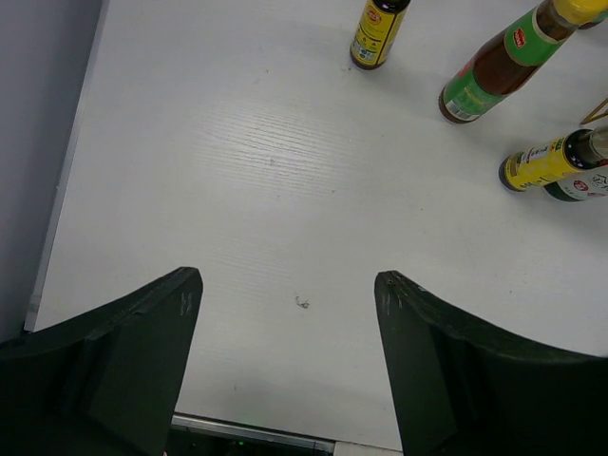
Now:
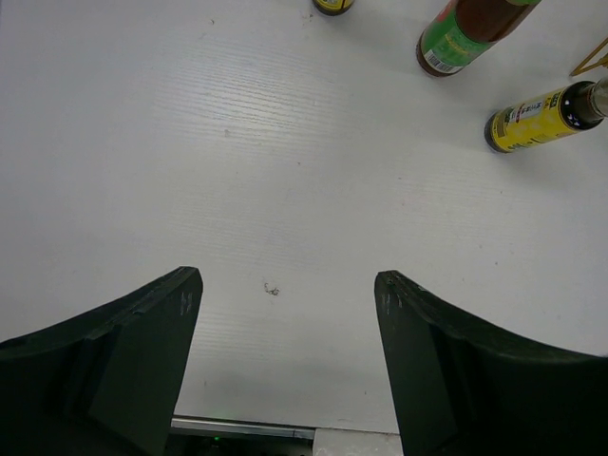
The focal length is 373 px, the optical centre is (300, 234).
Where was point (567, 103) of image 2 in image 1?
[570, 146]
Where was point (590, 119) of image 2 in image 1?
[591, 160]
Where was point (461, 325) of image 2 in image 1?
on the gripper
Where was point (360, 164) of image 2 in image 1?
[387, 195]
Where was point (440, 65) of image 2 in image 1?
[459, 113]
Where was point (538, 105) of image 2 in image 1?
[545, 149]
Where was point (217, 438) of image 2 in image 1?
[241, 442]
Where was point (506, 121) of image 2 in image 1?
[518, 162]
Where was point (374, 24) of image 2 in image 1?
[403, 77]
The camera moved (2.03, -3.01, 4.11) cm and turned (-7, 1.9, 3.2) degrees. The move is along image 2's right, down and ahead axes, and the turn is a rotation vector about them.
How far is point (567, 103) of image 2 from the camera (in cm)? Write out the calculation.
Match in image 1: (570, 146)
Lens distortion: small
Corrected for the turn = (570, 146) rotated by (7, -1.9, -3.2) degrees = (555, 84)
Shift in y = 84 - 103 = -19 px
Pixels from centre = 84 - 234 = -150 px
Depth = (focal length * move down - pixels from centre * move ahead) / shift = (373 * (-3.01) - (-150) * 4.11) / (-19) = (-1122.73 - (-616.5)) / (-19) = -506.23 / (-19) = 26.6 cm
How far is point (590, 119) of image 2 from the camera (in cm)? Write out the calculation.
Match in image 1: (591, 160)
Lens distortion: small
Corrected for the turn = (591, 160) rotated by (7, -1.9, -3.2) degrees = (575, 98)
Shift in y = 98 - 119 = -21 px
Pixels from centre = 98 - 234 = -136 px
Depth = (focal length * move down - pixels from centre * move ahead) / shift = (373 * (-3.01) - (-136) * 4.11) / (-21) = (-1122.73 - (-558.96)) / (-21) = -563.77 / (-21) = 26.8 cm
